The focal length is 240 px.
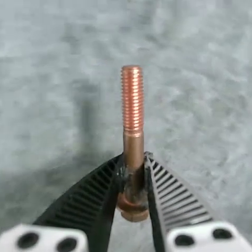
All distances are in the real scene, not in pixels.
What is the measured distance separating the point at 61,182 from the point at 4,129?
5.2 centimetres

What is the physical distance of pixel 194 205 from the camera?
0.290 feet

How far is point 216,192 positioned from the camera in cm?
18.6

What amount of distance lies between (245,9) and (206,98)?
5.3 centimetres

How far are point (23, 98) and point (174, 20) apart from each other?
0.317ft

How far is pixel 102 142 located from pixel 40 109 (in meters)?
0.043

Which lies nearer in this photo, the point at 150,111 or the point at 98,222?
the point at 98,222

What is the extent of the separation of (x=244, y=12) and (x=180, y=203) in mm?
109

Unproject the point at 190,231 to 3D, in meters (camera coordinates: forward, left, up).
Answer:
(0.073, -0.020, -0.033)

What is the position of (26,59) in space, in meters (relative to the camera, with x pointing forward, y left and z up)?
(0.134, 0.055, 0.037)

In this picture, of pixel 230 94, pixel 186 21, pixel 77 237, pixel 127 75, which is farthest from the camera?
pixel 230 94

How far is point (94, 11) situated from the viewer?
0.409 ft

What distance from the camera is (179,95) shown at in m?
0.147

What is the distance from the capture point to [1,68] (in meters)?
0.136

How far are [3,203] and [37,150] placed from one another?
54 mm

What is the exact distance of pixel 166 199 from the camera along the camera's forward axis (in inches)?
3.61

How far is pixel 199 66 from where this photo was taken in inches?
5.49

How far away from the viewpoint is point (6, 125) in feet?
0.495

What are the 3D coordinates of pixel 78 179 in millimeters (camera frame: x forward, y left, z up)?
(172, 34, -38)

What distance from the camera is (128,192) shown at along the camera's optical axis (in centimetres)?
12.6

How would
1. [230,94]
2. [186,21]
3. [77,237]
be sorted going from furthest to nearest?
[230,94] > [186,21] > [77,237]

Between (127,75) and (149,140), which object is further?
(149,140)

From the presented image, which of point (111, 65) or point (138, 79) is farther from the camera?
point (111, 65)
